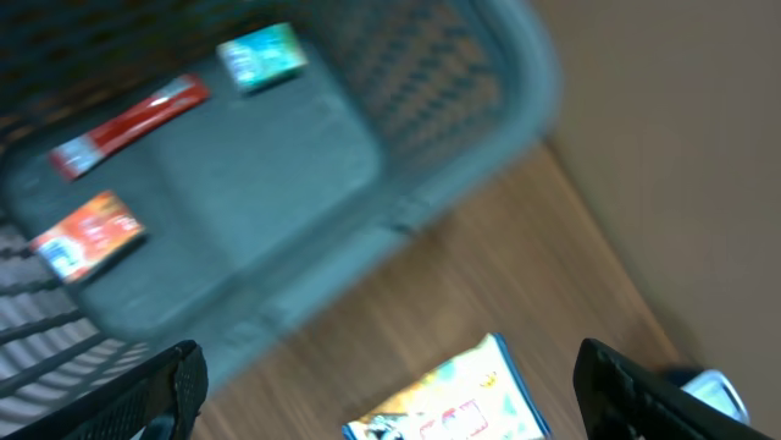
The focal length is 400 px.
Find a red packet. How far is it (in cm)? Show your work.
Position in the image: (99, 230)
Opposite edges: (70, 215), (104, 261)
Apparent span = sqrt((104 - 70)^2 + (261 - 215)^2) = 57 px
Real span ≈ 5.4 cm
Distance from the camera = focal length * real span / apparent span = 400 * 5.4 / 57 = 37.9 cm
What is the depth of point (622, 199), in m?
0.585
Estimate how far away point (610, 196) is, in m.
0.600
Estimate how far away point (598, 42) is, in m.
0.485
